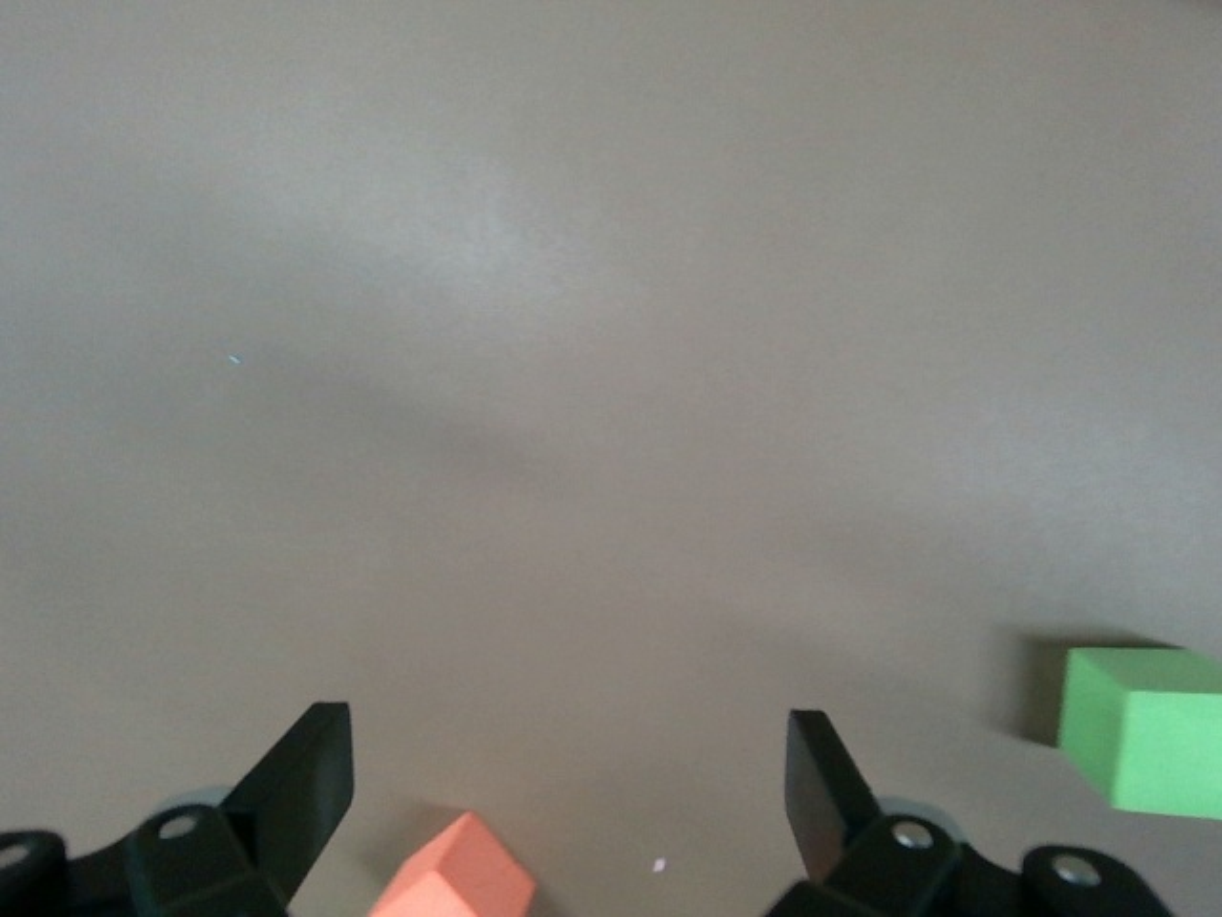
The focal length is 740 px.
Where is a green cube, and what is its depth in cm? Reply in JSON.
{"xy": [1144, 726], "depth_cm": 33.9}
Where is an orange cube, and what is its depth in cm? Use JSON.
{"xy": [455, 874], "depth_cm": 41.6}
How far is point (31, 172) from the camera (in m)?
0.46
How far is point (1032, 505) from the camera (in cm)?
39.2
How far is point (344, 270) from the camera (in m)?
0.44
